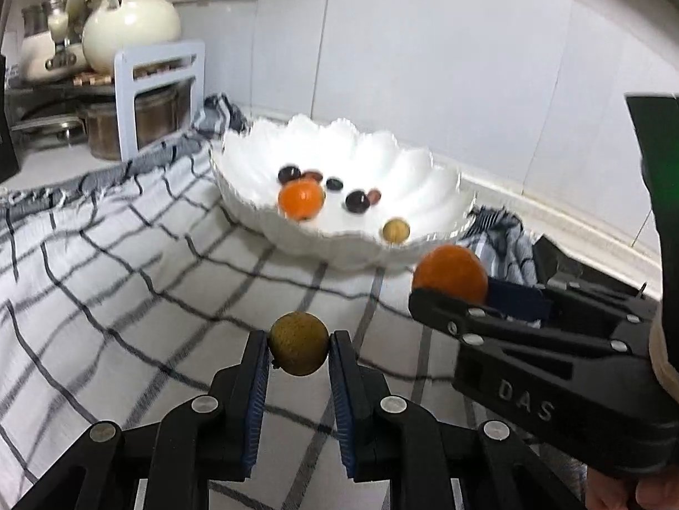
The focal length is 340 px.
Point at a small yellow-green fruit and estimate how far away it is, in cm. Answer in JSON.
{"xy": [297, 338], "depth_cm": 11.4}
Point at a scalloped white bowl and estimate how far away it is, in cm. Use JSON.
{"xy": [420, 190], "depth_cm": 41.2}
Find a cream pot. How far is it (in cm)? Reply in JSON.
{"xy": [133, 16], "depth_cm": 34.7}
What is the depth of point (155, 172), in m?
0.416
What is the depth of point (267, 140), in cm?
41.8
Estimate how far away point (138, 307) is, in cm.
24.7
